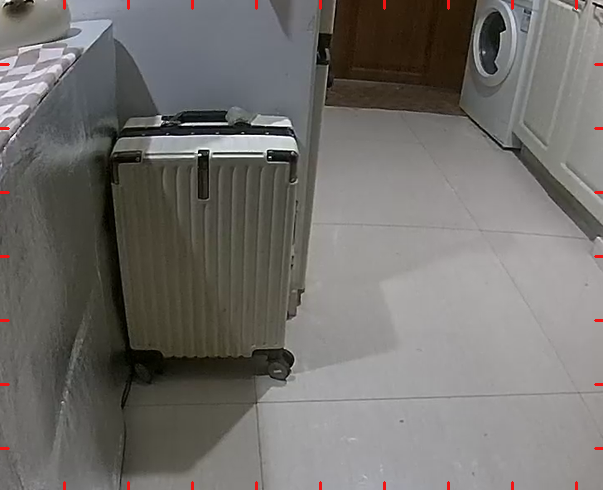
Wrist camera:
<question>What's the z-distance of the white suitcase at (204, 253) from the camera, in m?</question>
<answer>I'd estimate 1.18 meters.</answer>
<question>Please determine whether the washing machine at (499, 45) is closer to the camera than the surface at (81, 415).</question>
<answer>No.</answer>
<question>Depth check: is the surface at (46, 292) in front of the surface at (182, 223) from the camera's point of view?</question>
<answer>Yes.</answer>
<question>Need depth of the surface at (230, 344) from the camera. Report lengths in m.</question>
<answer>I'd say 1.30 meters.</answer>
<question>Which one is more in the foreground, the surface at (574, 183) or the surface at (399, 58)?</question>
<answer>The closer one is the surface at (574, 183).</answer>
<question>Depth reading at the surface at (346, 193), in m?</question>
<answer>Looks like 2.16 meters.</answer>
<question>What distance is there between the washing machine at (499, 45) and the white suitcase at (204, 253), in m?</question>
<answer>I'd say 2.13 meters.</answer>
